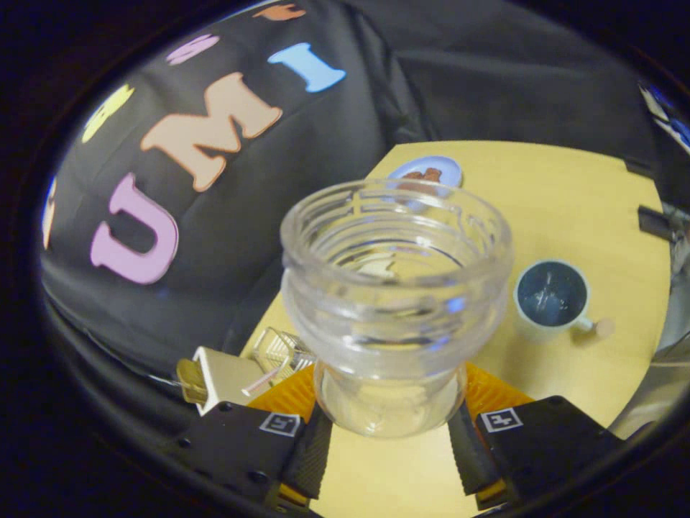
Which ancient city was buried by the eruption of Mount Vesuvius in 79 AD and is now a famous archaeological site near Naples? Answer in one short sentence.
The city was Pompeii.
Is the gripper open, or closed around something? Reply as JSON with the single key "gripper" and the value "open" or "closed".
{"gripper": "closed"}
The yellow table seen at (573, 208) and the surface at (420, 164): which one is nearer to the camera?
The yellow table seen at (573, 208)
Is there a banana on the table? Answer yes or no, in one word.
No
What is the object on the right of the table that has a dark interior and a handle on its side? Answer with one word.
Cup
